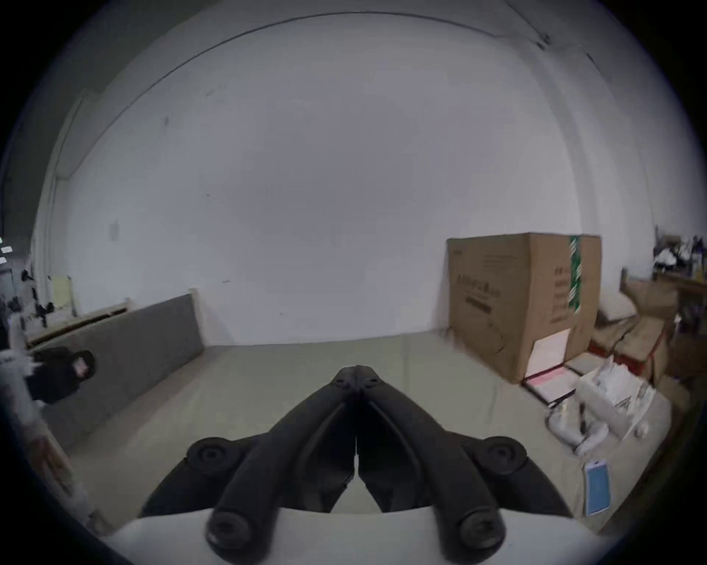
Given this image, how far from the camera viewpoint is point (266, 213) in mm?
1020

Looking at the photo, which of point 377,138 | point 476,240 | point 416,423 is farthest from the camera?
point 377,138

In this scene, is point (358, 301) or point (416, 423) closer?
point (416, 423)

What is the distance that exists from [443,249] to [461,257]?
0.517 feet

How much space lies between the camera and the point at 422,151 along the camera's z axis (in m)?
0.968

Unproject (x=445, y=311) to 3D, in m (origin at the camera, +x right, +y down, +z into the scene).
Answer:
(0.520, 0.160, 1.104)

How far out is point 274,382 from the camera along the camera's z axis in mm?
724

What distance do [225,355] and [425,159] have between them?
1542mm

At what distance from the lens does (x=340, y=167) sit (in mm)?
989

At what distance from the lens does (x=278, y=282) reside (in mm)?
1072

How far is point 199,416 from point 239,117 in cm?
157.2

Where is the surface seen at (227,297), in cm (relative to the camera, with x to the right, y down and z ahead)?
(-73.3, 8.3, 108.0)

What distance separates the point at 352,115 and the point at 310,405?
1321 millimetres

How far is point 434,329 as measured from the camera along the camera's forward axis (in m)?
1.101

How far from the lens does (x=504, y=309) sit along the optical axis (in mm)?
605

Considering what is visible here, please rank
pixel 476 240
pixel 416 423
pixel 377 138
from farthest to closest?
pixel 377 138
pixel 476 240
pixel 416 423

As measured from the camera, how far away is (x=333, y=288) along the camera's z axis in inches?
42.52

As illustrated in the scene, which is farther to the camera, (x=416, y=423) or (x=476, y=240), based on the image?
(x=476, y=240)

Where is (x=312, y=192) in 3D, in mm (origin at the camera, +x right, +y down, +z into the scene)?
(-210, -467, 1009)

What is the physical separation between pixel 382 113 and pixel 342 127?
24.9cm

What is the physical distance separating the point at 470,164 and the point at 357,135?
0.670 meters

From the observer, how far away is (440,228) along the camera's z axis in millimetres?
1038

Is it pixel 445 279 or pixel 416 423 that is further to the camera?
pixel 445 279
